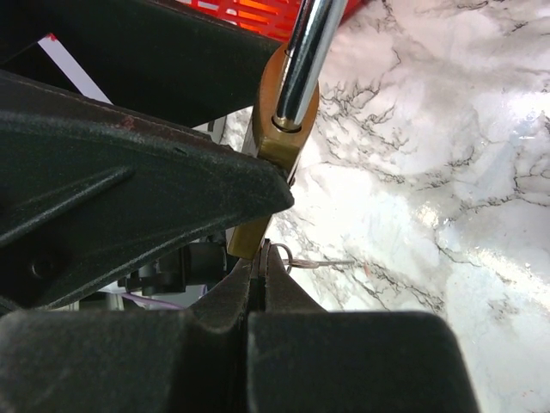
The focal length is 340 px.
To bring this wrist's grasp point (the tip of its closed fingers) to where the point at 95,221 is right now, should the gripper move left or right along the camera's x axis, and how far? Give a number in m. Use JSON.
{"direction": "left", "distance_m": 0.040}

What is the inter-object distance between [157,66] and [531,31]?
0.209 m

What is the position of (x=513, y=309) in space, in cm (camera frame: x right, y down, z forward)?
(13.8, 5.9, 19.4)

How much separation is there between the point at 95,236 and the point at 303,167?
29.3 cm

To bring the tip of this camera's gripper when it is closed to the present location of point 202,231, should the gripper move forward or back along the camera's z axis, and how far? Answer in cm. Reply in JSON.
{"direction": "back", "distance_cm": 6.4}

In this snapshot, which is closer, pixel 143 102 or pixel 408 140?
pixel 143 102

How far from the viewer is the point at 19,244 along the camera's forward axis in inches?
3.47

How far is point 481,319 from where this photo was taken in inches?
8.21

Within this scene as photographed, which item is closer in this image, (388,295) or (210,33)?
(210,33)

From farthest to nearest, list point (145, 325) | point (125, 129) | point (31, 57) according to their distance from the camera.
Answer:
point (31, 57), point (125, 129), point (145, 325)

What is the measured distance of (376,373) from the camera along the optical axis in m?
0.030

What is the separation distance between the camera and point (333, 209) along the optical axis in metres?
0.326

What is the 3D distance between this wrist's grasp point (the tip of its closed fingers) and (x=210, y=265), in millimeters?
347

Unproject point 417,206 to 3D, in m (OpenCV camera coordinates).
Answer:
(0.104, -0.002, 0.250)

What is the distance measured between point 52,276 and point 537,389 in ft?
0.782

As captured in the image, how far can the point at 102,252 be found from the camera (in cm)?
9.3

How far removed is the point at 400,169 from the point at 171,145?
0.229 meters

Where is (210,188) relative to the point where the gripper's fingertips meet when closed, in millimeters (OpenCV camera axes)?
(-9, -24, -73)

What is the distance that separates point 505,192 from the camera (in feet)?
0.657

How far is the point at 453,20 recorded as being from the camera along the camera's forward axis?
23.2 cm

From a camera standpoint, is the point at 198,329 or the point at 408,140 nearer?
the point at 198,329

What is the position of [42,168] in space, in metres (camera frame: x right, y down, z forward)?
(-0.051, -0.009, 0.073)

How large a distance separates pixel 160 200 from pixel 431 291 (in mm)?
217

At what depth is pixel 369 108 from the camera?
11.53 inches

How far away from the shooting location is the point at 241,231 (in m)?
0.097

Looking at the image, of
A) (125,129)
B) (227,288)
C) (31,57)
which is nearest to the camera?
(125,129)

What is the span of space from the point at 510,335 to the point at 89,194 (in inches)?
8.99
